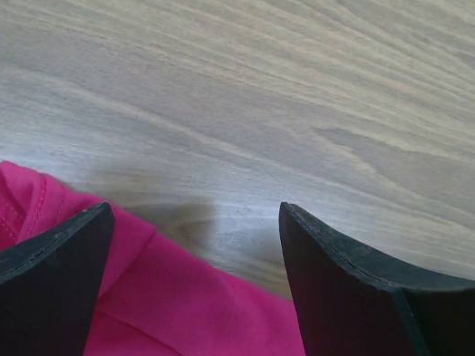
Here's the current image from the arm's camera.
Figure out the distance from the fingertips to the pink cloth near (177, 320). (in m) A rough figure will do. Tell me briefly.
My estimate: 0.05 m.
